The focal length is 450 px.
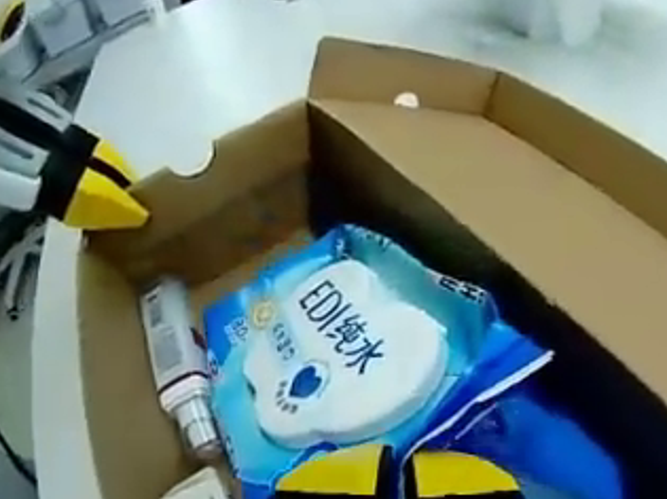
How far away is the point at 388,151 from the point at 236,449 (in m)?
0.142

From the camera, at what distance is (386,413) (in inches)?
4.78

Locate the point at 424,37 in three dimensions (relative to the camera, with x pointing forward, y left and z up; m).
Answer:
(0.530, -0.112, 0.281)

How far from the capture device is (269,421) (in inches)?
5.51

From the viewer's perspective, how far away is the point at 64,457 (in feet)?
0.732

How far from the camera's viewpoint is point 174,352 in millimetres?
221

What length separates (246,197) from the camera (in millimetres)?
270

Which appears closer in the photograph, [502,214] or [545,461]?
[545,461]

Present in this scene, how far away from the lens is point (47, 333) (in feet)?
1.005

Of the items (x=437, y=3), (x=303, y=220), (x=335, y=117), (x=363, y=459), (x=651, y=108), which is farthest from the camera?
(x=437, y=3)

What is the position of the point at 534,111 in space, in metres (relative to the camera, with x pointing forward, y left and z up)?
(0.281, -0.139, 0.099)

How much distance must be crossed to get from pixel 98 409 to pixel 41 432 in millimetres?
163

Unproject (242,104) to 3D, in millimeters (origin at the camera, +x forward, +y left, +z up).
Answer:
(497, 110, 168)

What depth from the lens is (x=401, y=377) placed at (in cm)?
12.7

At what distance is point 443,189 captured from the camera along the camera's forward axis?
0.573ft

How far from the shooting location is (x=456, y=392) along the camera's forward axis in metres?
0.114

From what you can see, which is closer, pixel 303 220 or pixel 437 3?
pixel 303 220

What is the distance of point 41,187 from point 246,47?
571mm

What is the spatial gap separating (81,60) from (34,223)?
80.0 cm

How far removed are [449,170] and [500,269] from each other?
71mm

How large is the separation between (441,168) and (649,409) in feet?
0.444

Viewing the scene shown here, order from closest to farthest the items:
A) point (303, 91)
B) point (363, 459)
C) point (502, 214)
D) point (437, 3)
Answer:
point (363, 459)
point (502, 214)
point (303, 91)
point (437, 3)

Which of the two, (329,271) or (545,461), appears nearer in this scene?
(545,461)
